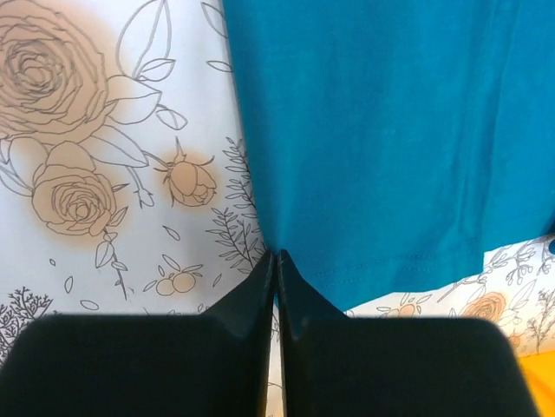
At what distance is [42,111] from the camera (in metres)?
0.103

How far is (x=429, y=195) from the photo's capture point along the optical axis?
6.39 inches

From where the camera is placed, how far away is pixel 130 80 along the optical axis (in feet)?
0.350

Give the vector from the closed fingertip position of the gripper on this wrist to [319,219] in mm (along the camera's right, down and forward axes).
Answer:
(20, -16, 0)

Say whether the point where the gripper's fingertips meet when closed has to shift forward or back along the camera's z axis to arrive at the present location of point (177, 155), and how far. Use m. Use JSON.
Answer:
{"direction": "back", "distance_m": 0.028}

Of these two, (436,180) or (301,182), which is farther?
(436,180)

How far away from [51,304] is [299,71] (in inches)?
5.05

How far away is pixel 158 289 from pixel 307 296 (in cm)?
7.7

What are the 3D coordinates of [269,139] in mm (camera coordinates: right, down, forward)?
(-3, -27, 126)

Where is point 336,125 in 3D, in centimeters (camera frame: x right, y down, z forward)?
(2.3, -3.4, 13.3)

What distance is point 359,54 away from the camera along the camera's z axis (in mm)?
123

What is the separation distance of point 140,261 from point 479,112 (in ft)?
0.521

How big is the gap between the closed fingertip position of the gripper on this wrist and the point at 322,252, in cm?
2.4

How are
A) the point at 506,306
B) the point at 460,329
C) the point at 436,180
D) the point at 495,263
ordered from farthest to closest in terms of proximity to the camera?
the point at 506,306 > the point at 495,263 > the point at 436,180 > the point at 460,329

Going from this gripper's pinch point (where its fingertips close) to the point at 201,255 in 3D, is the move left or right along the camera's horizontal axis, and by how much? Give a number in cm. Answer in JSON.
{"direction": "left", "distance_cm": 3.0}

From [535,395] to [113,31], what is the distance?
30.1 centimetres

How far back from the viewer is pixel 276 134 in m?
0.126

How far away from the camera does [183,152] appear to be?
12.1 cm

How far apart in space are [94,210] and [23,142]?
30 millimetres

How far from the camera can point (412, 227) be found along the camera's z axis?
168 millimetres

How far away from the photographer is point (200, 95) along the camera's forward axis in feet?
0.376

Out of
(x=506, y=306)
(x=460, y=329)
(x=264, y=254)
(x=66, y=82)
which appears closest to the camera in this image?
(x=460, y=329)

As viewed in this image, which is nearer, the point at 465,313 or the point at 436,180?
the point at 436,180

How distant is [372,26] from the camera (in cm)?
11.9

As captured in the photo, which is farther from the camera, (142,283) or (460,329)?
(142,283)

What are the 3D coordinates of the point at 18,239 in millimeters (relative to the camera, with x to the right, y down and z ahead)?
(-90, 9, 117)

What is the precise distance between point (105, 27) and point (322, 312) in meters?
0.101
